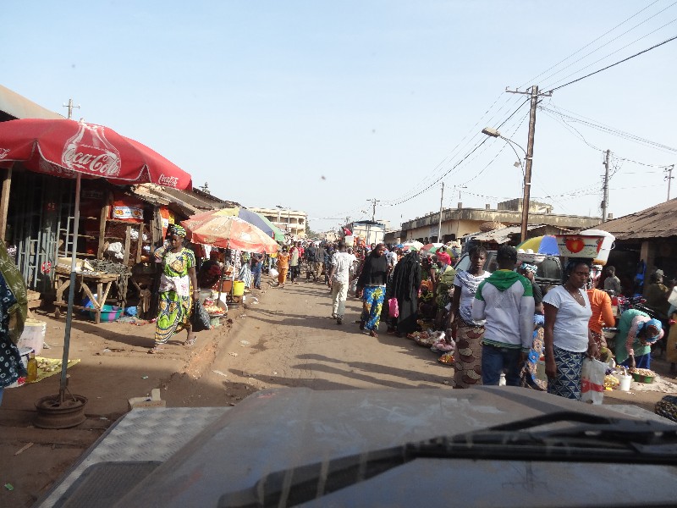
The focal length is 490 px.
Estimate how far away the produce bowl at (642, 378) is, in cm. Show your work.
Edges: (632, 376), (654, 378)
Real size ≈ 35.3 cm
Size in pixels = √((654 − 632)² + (378 − 376)²) = 22 px
Distance = focal length × real size / size in pixels = 490 × 35.3 / 22 = 786.2 cm
